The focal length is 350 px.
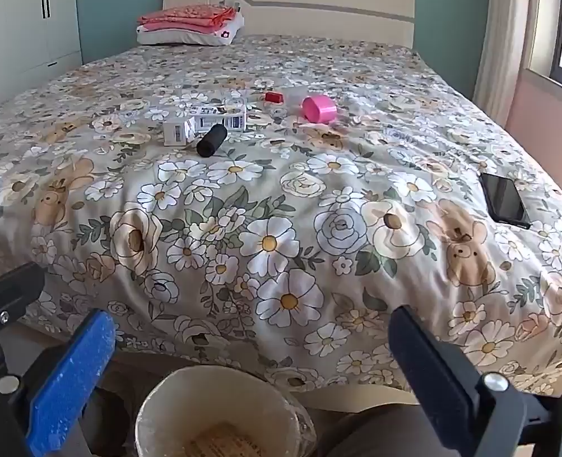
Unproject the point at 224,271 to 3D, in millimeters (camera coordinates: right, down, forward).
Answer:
(-68, 51, 408)

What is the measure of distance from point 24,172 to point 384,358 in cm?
69.4

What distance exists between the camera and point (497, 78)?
165.0 centimetres

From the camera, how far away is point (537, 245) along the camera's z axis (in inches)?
16.47

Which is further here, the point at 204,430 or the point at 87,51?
the point at 87,51

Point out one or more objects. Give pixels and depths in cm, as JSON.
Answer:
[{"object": "black cylinder", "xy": [212, 141], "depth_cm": 54.9}, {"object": "bin", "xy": [220, 445], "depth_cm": 64.1}]

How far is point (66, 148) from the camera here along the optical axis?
58.3cm

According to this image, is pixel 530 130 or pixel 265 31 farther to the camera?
pixel 265 31

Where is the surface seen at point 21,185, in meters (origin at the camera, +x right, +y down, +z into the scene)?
(-0.447, -0.071, 0.467)

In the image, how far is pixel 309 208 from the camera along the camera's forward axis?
0.43 metres

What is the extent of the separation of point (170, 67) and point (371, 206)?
124.9 cm

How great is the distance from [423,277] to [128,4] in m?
2.86

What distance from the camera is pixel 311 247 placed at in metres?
0.40

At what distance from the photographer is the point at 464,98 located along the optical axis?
3.613 feet

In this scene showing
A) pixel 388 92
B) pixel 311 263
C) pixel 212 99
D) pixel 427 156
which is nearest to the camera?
pixel 311 263

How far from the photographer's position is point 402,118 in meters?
0.81

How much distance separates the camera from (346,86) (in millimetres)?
1030

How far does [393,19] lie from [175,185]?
2182mm
